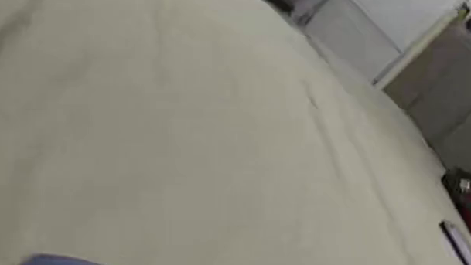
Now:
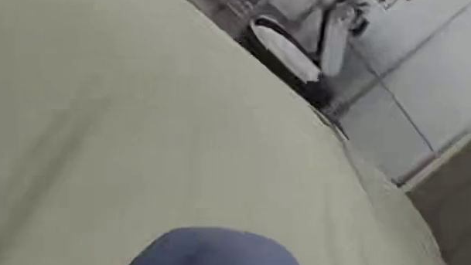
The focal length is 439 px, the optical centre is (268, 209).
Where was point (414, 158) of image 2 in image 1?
[383, 60]
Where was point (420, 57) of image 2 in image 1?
out of view
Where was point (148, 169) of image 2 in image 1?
[114, 49]
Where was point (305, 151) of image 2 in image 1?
[277, 45]
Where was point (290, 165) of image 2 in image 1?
[265, 55]
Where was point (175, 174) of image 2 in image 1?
[146, 54]
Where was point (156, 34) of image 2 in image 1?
out of view
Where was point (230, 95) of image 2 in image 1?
out of view
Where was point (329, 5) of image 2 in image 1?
out of view
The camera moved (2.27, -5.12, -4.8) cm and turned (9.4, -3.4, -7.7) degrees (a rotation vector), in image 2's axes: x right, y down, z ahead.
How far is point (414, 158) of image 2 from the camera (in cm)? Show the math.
Match in image 1: (383, 60)
Lens distortion: too large to triangulate
Depth by eye ~ 295.6 cm
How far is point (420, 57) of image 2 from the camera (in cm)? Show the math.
Match in image 1: out of view, so can't triangulate
Depth by eye ~ 327.8 cm
